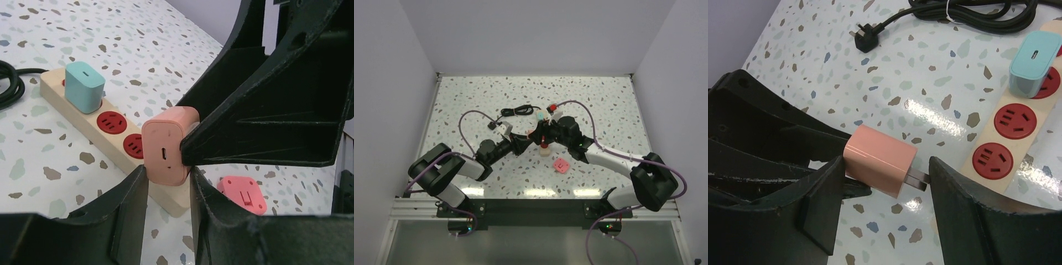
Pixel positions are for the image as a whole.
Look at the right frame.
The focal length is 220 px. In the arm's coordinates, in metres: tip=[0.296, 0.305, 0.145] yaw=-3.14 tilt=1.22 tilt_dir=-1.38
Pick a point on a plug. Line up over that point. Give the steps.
Plug: at (879, 160)
Going straight down, the gripper lands at: (937, 179)
Gap right in the image: about 0.000 m
Gap up in the image: about -0.001 m
Image right, in the arm's axes = (cos(yaw), sin(yaw)) = (cos(-3.14), sin(-3.14)) = (-1.000, -0.002)
Image up, in the arm's axes = (-sin(yaw), cos(yaw)) = (0.002, -1.000)
Move = gap right * image right + gap up * image up = 0.000 * (-1.000, -0.002) + (-0.001) * (0.002, -1.000) = (0.000, 0.001) m
New position = tip + move = (0.296, 0.305) + (0.000, 0.001) = (0.296, 0.306) m
Distance to move = sqrt(0.000^2 + 0.001^2) = 0.001 m
Already lined up (within 0.02 m)? 0.001 < 0.02, so yes
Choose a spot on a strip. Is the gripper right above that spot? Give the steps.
Strip: at (1000, 141)
Going straight down, the gripper lands at: (937, 179)
Gap right in the image: about 0.073 m
Gap up in the image: about 0.031 m
Image right, in the arm's axes = (cos(yaw), sin(yaw)) = (cos(-3.14), sin(-3.14)) = (-1.000, -0.002)
Image up, in the arm's axes = (-sin(yaw), cos(yaw)) = (0.002, -1.000)
Move = gap right * image right + gap up * image up = 0.073 * (-1.000, -0.002) + 0.031 * (0.002, -1.000) = (-0.073, -0.031) m
New position = tip + move = (0.296, 0.305) + (-0.073, -0.031) = (0.223, 0.274) m
Distance to move = sqrt((-0.073)^2 + (-0.031)^2) = 0.079 m
Lined up (within 0.02 m)? 0.079 >= 0.02, so no
